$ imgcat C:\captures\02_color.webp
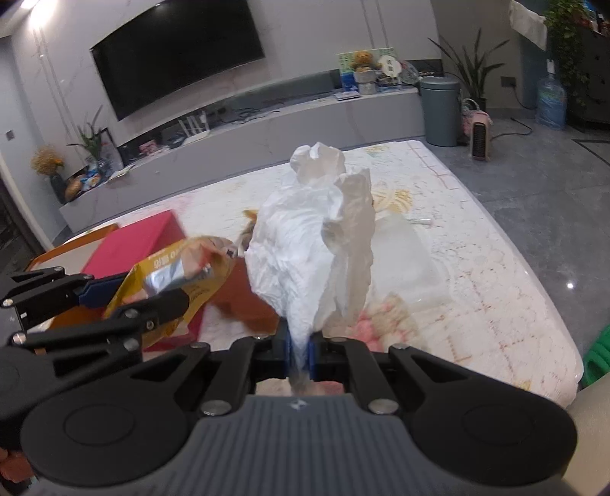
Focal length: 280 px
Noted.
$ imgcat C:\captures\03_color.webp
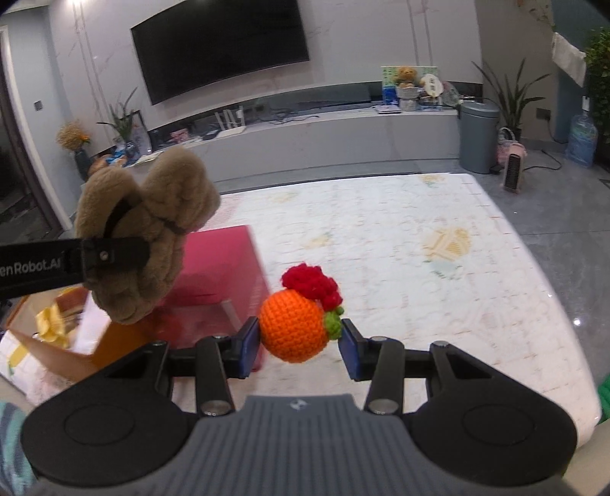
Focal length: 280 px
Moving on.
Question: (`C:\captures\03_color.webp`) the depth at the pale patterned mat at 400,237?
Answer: 0.43 m

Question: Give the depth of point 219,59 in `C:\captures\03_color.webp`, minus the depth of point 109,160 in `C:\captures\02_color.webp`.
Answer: -0.42 m

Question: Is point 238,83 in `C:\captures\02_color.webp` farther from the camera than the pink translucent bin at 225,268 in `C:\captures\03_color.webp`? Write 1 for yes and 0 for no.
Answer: 1

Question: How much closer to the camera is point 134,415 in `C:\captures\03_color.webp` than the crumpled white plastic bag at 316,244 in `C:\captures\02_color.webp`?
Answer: 0.06 m

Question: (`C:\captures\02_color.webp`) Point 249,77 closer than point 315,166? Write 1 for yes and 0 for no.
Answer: 0

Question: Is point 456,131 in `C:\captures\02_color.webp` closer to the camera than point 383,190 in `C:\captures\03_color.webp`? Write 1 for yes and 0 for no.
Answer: 0

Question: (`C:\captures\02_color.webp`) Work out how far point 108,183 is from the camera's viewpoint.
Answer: 1.86 m

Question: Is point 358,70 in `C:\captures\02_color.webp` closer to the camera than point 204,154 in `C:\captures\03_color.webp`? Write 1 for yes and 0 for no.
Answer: 1

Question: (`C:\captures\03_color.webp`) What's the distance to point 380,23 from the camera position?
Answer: 1.29 m

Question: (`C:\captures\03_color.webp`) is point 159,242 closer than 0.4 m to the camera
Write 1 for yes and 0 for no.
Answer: 1

